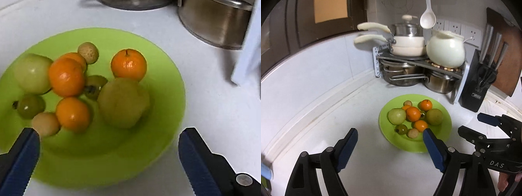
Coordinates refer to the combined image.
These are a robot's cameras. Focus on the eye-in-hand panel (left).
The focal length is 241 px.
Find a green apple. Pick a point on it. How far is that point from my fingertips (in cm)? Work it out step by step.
Where the fingertips would meet: at (111, 131), depth ≈ 12.9 cm
Green apple: at (33, 72), depth ≈ 25.2 cm
Forward = object depth − fingertip depth = 25.2 − 12.9 = 12.3 cm
Right of the fingertips ≈ -8.4 cm
Down from the fingertips ≈ -2.9 cm
Total distance = √(forward² + right² + down²) = √(12.3² + (-8.4)² + (-2.9)²) = 15.2 cm
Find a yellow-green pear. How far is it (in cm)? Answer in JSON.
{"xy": [123, 103], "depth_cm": 21.7}
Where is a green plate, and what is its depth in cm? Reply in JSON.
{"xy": [157, 133], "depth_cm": 22.1}
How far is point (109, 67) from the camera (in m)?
0.303
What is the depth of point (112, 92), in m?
0.223
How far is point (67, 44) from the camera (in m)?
0.326
